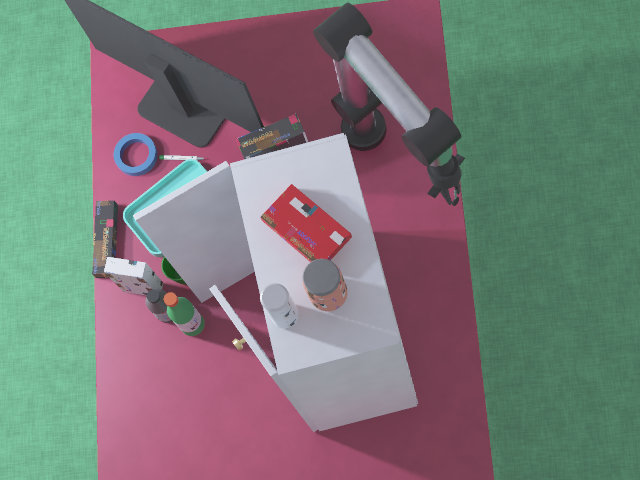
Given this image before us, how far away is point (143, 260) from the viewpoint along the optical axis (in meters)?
3.231

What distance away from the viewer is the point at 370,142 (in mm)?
3215

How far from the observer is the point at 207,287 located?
3108 millimetres

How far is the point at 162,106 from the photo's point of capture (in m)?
3.345

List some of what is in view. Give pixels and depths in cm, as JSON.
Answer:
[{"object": "bottle", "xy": [184, 314], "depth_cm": 301.0}, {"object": "can", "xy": [279, 305], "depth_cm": 236.0}]

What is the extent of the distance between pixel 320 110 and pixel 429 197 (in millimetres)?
363

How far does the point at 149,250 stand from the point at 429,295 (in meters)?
0.694

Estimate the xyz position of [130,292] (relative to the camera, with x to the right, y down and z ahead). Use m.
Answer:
(-0.464, 0.129, 3.203)

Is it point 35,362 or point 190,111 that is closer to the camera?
point 190,111

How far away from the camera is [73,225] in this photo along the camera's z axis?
166.50 inches

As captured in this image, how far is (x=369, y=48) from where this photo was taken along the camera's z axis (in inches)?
106.84

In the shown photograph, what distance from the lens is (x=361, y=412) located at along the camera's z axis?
295.5 centimetres

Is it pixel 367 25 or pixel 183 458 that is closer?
pixel 367 25

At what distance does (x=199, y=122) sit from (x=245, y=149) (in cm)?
30.3

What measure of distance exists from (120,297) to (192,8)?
60.04 inches

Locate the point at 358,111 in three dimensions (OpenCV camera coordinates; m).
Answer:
(0.090, -0.300, 3.057)

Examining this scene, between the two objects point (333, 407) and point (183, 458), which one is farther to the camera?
point (183, 458)

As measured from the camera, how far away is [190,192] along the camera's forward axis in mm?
2613
